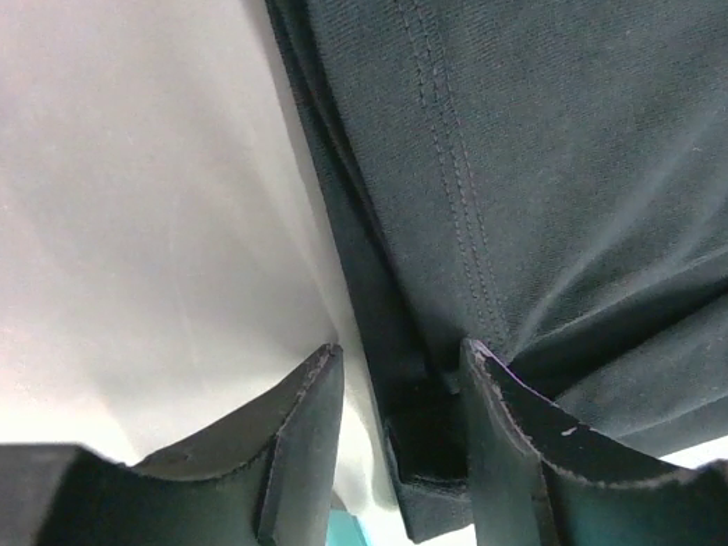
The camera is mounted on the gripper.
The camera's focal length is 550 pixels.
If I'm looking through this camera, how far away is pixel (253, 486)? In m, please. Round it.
around 0.06 m
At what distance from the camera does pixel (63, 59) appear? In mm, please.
around 96 mm
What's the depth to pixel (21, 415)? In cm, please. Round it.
around 14 cm
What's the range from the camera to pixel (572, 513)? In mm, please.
around 50 mm
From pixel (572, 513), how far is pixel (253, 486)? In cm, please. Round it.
around 4 cm
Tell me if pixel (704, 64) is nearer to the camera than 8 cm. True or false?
false
